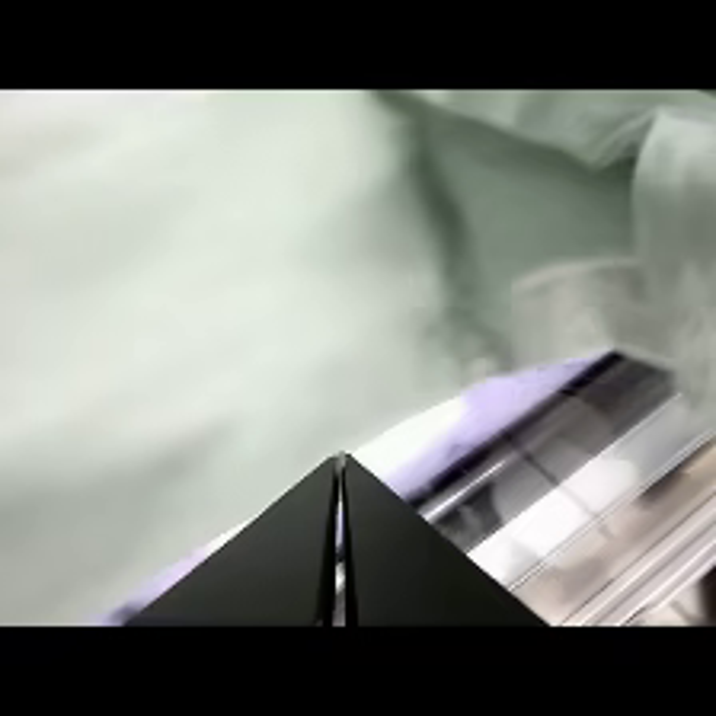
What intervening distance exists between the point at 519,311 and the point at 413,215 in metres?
0.065

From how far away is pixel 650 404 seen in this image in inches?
13.63

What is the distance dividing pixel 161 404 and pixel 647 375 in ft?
0.717

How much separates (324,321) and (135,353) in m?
0.060

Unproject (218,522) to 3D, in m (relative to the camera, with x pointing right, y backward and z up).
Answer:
(-0.038, -0.255, -0.051)

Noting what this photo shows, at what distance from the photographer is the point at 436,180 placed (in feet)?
0.796

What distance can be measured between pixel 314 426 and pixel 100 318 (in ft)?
0.272

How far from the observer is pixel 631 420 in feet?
1.127

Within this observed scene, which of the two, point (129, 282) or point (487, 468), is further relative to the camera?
point (487, 468)

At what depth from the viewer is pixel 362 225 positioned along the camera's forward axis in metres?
0.235

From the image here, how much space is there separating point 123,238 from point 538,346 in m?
0.167

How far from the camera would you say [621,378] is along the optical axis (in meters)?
0.329

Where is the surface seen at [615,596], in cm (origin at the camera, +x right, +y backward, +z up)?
(14.2, -38.8, -11.4)

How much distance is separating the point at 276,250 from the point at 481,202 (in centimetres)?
7.6

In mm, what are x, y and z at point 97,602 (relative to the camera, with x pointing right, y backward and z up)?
(-75, -245, -74)

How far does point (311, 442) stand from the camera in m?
0.260

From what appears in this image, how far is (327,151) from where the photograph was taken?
0.219 m

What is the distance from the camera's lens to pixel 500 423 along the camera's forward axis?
303 mm

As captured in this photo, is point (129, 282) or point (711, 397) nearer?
point (129, 282)

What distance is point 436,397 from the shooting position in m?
0.280

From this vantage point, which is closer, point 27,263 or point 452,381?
point 27,263
